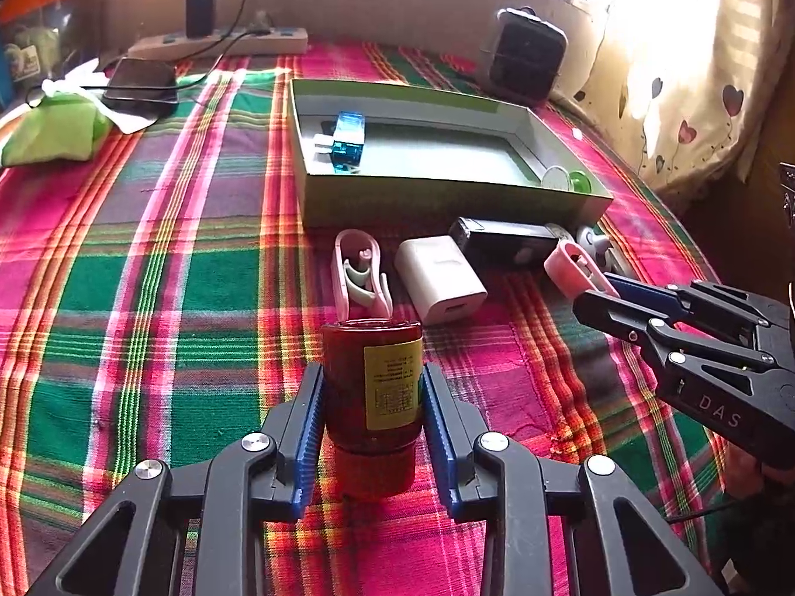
Q: Exceeds 5 cm in width: the white charger block at (441,281)?
A: no
Q: How much distance separates the camera from the pink clip at (361,268) (centimeters)?
A: approx. 17 cm
Q: Need the closer of the white charger block at (441,281) and the red bottle at (374,385) to the camera.
A: the red bottle
